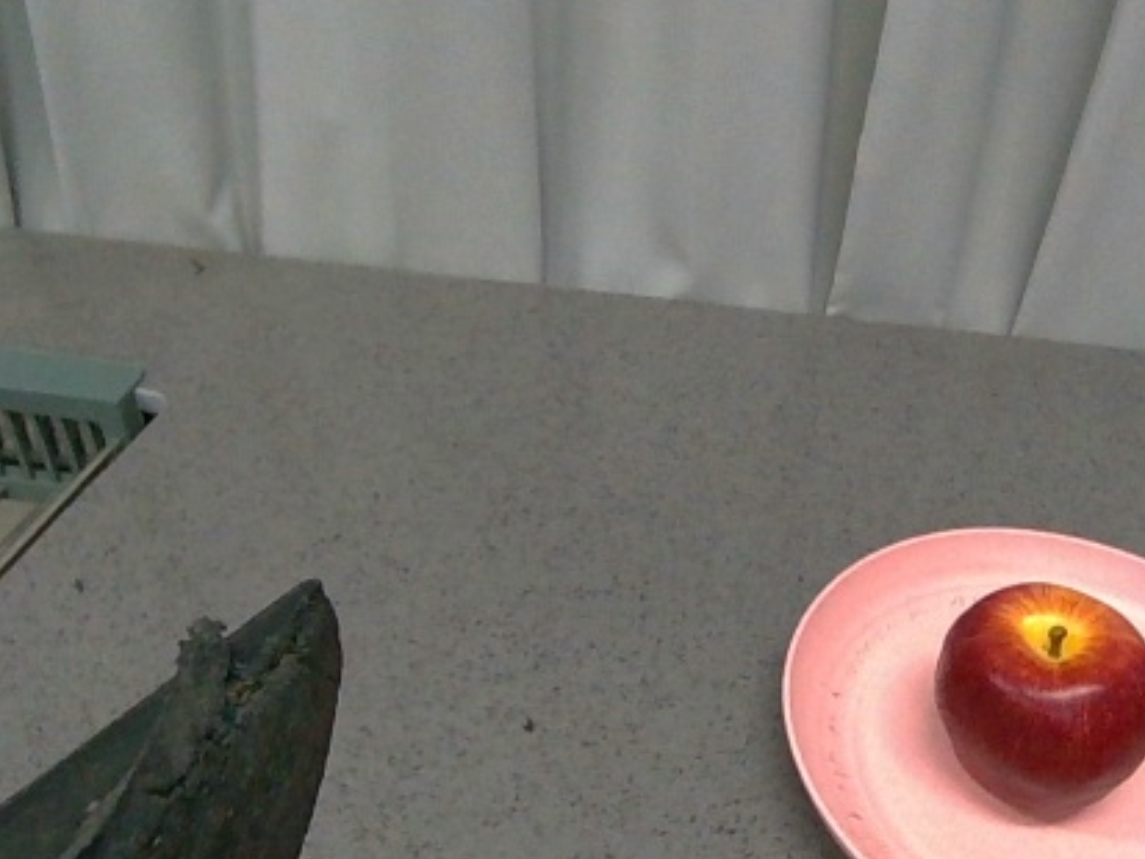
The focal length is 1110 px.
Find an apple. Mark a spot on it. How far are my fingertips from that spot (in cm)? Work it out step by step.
Where the fingertips would meet: at (801, 622), depth: about 10.2 cm
Apple: at (1049, 696), depth: about 38.5 cm
Ahead = object depth - fingertip depth = 38.5 - 10.2 = 28.3 cm
Right of the fingertips: about 11.5 cm
Down from the fingertips: about 7.8 cm
Distance = sqrt(ahead^2 + right^2 + down^2) = sqrt(28.3^2 + 11.5^2 + 7.8^2) = 31.5 cm
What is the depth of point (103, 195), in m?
0.807
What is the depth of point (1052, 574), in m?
0.517
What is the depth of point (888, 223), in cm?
72.0
